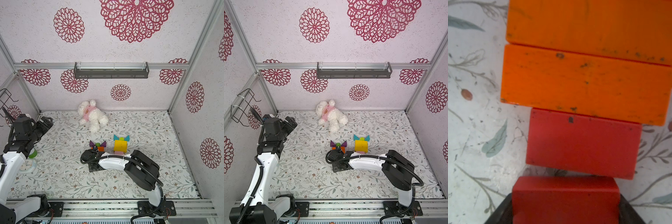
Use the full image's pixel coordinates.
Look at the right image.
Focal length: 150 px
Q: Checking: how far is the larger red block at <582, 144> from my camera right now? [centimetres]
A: 8.0cm.
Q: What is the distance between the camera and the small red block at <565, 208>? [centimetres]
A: 8.2cm.
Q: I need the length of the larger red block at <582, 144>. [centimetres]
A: 6.0cm.
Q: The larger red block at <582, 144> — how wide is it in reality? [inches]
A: 1.1in.
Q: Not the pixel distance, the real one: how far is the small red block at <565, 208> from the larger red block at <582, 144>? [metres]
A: 0.035m.
